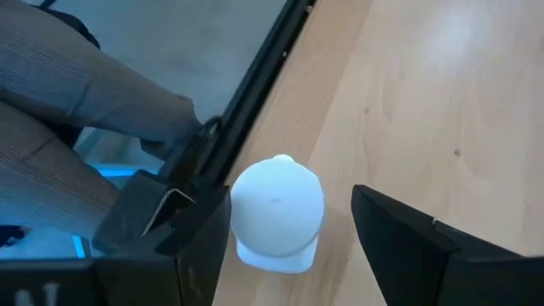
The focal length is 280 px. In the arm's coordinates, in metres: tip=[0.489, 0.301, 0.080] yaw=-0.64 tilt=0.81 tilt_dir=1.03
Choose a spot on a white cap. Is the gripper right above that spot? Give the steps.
White cap: at (276, 208)
Going straight down, the gripper lands at: (297, 200)
Offset right in the picture ~ -0.008 m
Offset up in the picture ~ -0.003 m
Picture right, in the arm's axes = (cos(yaw), sin(yaw)) = (cos(-0.64), sin(-0.64)) = (0.802, -0.597)
Picture up, in the arm's axes = (-sin(yaw), cos(yaw)) = (0.597, 0.802)
Move = offset right * picture right + offset up * picture up = -0.008 * (0.802, -0.597) + (-0.003) * (0.597, 0.802) = (-0.008, 0.002) m
Target = tip + move = (0.489, 0.301) + (-0.008, 0.002) = (0.481, 0.303) m
Length of the move = sqrt((-0.008)**2 + 0.002**2) = 0.008 m
Lined up (within 0.02 m)? 0.008 < 0.02, so yes
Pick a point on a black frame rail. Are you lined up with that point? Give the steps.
Black frame rail: at (256, 94)
Going straight down, the gripper lands at: (297, 200)
Offset right in the picture ~ -0.031 m
Offset up in the picture ~ 0.113 m
Picture right, in the arm's axes = (cos(yaw), sin(yaw)) = (cos(-0.64), sin(-0.64)) = (0.802, -0.597)
Picture up, in the arm's axes = (-sin(yaw), cos(yaw)) = (0.597, 0.802)
Move = offset right * picture right + offset up * picture up = -0.031 * (0.802, -0.597) + 0.113 * (0.597, 0.802) = (0.043, 0.109) m
Target = tip + move = (0.489, 0.301) + (0.043, 0.109) = (0.532, 0.410) m
Length of the move = sqrt(0.043**2 + 0.109**2) = 0.117 m
Lined up (within 0.02 m)? 0.117 >= 0.02, so no
